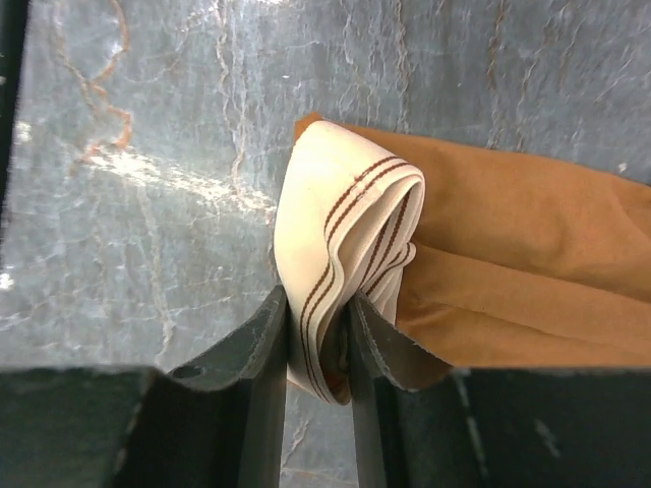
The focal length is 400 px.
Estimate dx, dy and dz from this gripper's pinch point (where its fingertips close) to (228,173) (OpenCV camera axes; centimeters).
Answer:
(-3.4, -4.8, 0.0)

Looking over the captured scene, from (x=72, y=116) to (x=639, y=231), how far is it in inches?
8.28

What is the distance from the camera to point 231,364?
0.081 metres

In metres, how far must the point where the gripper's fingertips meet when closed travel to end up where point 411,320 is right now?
0.036

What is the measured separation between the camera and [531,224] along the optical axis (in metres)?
0.140

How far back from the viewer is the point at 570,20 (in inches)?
5.24

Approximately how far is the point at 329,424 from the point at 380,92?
14.0cm

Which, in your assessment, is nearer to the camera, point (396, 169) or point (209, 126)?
point (396, 169)

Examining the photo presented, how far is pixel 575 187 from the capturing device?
0.141 m

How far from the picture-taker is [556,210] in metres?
0.141

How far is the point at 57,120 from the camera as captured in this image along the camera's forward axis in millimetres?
146

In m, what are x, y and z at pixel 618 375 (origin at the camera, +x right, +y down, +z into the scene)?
(0.026, 0.011, 0.034)

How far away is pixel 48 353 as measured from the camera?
0.170 metres

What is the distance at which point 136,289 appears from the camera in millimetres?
162

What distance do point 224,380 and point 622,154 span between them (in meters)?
0.157

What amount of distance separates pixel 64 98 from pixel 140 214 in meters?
0.049

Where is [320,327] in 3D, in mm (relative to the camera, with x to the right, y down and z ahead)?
(-1, 24, 117)

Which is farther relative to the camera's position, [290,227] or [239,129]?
[239,129]

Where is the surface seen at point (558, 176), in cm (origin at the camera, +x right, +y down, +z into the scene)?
(8.4, -2.5, 14.1)

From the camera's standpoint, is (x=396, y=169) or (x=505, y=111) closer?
(x=396, y=169)

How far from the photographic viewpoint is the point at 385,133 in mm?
142

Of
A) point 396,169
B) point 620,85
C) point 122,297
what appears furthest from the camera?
point 122,297

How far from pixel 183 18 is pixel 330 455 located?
0.614ft

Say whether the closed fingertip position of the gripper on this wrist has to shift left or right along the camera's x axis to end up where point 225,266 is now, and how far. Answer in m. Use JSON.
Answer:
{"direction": "left", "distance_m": 0.037}

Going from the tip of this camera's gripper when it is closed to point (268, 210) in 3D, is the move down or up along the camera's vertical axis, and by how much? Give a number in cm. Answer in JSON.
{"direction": "up", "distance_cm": 3.4}

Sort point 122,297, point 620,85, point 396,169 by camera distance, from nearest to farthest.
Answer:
point 396,169 → point 620,85 → point 122,297

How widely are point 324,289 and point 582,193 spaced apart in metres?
0.101
